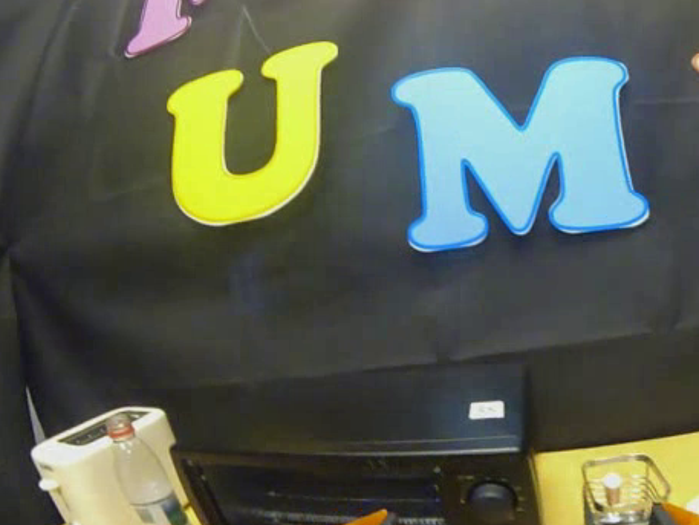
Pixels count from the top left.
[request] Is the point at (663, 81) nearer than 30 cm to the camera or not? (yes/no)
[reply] No.
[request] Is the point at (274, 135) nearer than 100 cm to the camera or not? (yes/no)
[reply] Yes.
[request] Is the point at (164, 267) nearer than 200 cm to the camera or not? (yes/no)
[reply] Yes.
